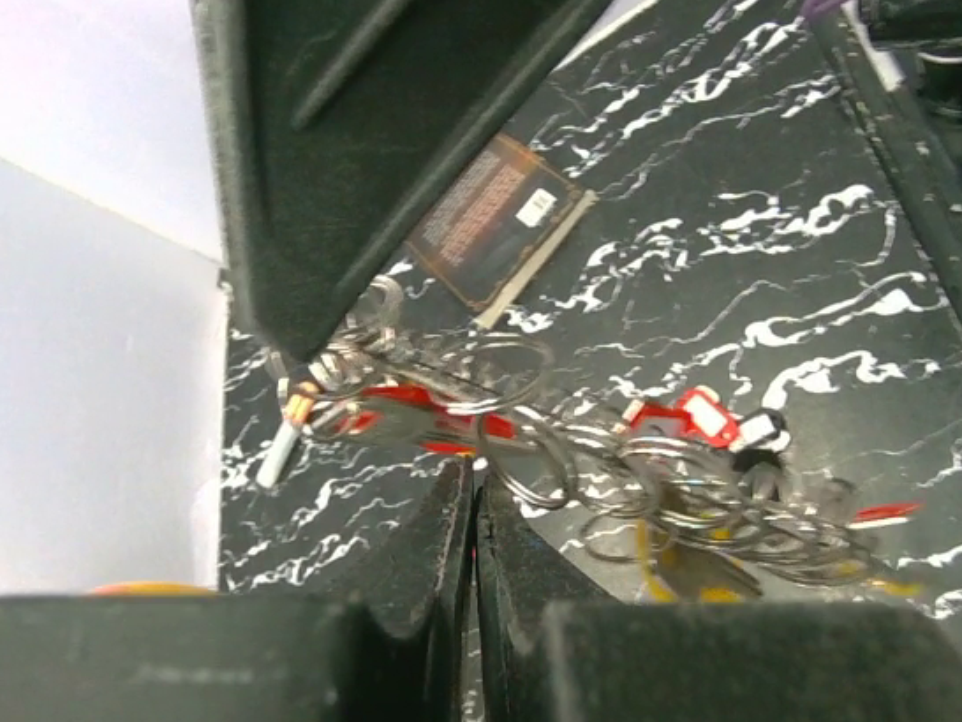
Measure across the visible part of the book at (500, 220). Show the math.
True size ≈ 13.8 cm
Edges: (447, 285), (547, 164)
Size in pixels = √((547 - 447)² + (285 - 164)²) = 157 px
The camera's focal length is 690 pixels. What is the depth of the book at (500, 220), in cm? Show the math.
Distance from the camera = focal length × true size / size in pixels = 690 × 13.8 / 157 = 60.6 cm
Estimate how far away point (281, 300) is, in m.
0.108
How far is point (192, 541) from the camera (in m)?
0.766
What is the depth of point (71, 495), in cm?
67.8
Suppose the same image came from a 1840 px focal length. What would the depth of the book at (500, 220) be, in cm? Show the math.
Distance from the camera = focal length × true size / size in pixels = 1840 × 13.8 / 157 = 161.7 cm
